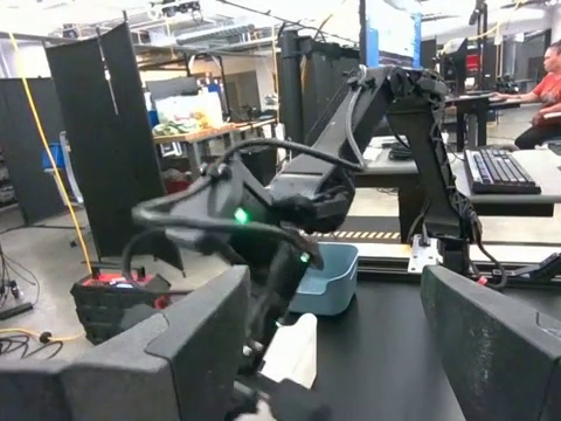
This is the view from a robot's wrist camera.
> how much further is the spot at pixel (189, 278) than the spot at pixel (537, 283) from the cam
Give it in inches. Tell me briefly.
Estimated 86.2 in.
> Can you tell how far the spot at pixel (372, 159) is from the camera? Give it in inches. Tell me briefly.
That's 44.6 in.
> The spot at pixel (305, 33) — depth? Give it in inches. Tell me briefly.
About 45.1 in from the camera.
> Okay, the spot at pixel (60, 161) versus the spot at pixel (477, 338): which one's closer to the camera? Tell me briefly.
The spot at pixel (477, 338), it seems.
> Now find how far the spot at pixel (196, 299) is from the spot at pixel (537, 283). Give it in inches. Tell me briefly.
I get 28.5 in.
